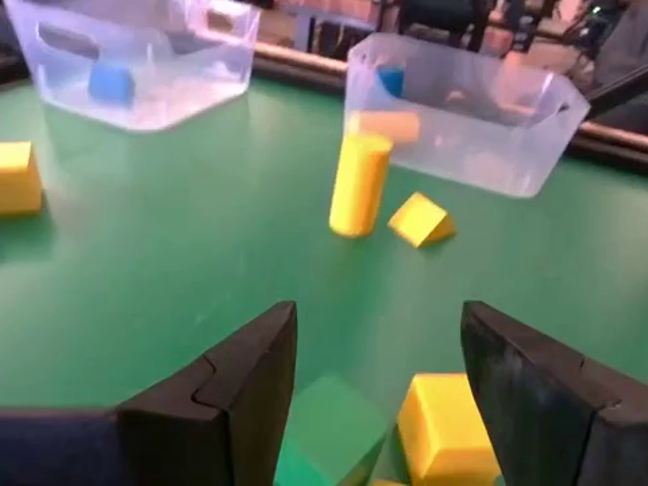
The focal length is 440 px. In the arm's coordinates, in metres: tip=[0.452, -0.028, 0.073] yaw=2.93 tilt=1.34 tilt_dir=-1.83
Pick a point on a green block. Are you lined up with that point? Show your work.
Green block: pixel (336, 425)
Spot straight below the gripper: (350, 440)
Error right in the image ≈ -0.005 m
Error up in the image ≈ 0.005 m
Image right, in the arm's axes = (cos(yaw), sin(yaw)) = (cos(2.93), sin(2.93)) = (-0.978, 0.210)
Image up, in the arm's axes = (-sin(yaw), cos(yaw)) = (-0.210, -0.978)
Move = error right · image right + error up · image up = -0.005 · (-0.978, 0.210) + 0.005 · (-0.210, -0.978) = (0.004, -0.006) m
Target = tip + move = (0.452, -0.028) + (0.004, -0.006) = (0.456, -0.034) m
Distance to move = √(0.004² + (-0.006)²) = 0.007 m
Lined up (within 0.02 m)? 0.007 < 0.02, so yes
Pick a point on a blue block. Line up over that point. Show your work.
Blue block: pixel (112, 81)
Spot straight below the gripper: (350, 440)
Error right in the image ≈ -0.190 m
Error up in the image ≈ 0.276 m
Image right, in the arm's axes = (cos(yaw), sin(yaw)) = (cos(2.93), sin(2.93)) = (-0.978, 0.210)
Image up, in the arm's axes = (-sin(yaw), cos(yaw)) = (-0.210, -0.978)
Move = error right · image right + error up · image up = -0.190 · (-0.978, 0.210) + 0.276 · (-0.210, -0.978) = (0.128, -0.310) m
Target = tip + move = (0.452, -0.028) + (0.128, -0.310) = (0.580, -0.338) m
Distance to move = √(0.128² + (-0.310)²) = 0.335 m
Already lined up (within 0.02 m)? 0.335 ≥ 0.02, so no
